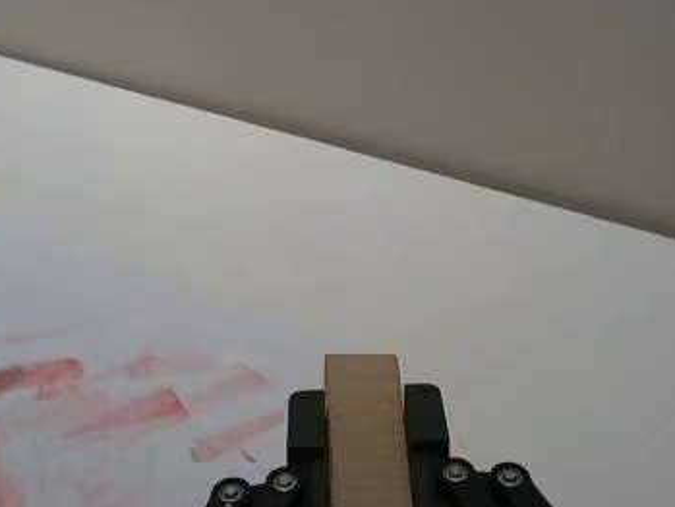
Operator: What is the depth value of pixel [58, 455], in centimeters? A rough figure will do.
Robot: 27cm.
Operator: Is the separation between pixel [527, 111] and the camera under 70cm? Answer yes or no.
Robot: Yes.
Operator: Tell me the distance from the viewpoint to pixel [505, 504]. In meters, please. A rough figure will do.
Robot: 0.15m.
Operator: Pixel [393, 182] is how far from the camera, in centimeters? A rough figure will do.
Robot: 41cm.
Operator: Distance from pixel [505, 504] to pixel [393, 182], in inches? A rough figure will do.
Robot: 11in.
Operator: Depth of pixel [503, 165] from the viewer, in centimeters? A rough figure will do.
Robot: 40cm.
